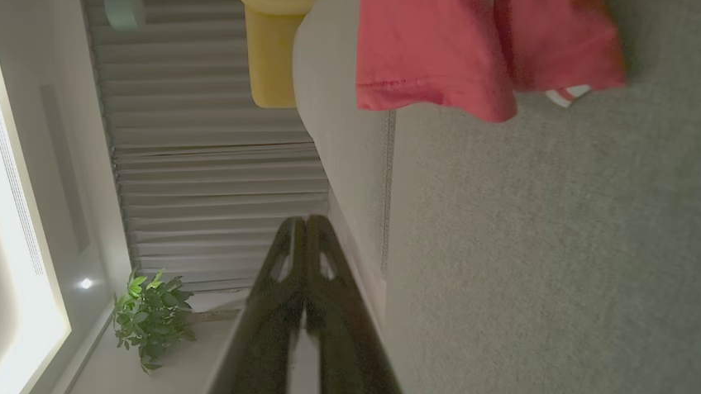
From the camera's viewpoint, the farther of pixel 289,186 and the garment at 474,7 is pixel 289,186.
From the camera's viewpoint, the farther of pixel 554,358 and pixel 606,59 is pixel 554,358.
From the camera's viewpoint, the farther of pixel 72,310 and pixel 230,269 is pixel 230,269.
